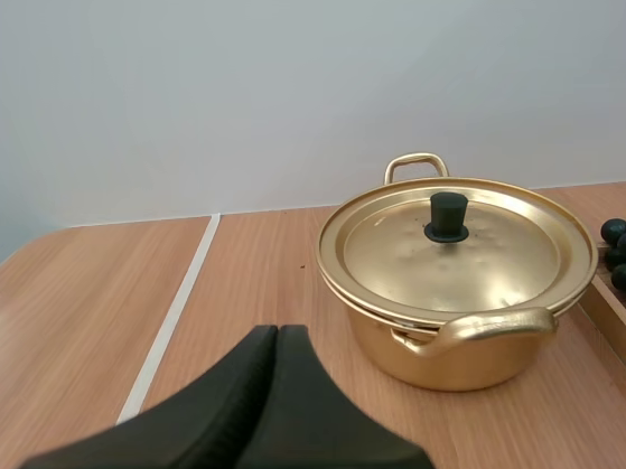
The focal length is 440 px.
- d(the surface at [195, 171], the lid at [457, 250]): 0.324 metres.
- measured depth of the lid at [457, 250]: 0.260 metres.
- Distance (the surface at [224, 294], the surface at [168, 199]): 0.181 metres.
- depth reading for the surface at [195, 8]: 0.399 metres.
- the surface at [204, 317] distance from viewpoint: 0.358 metres.
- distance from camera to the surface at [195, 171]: 0.488 metres.
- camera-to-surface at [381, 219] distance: 0.319 metres.
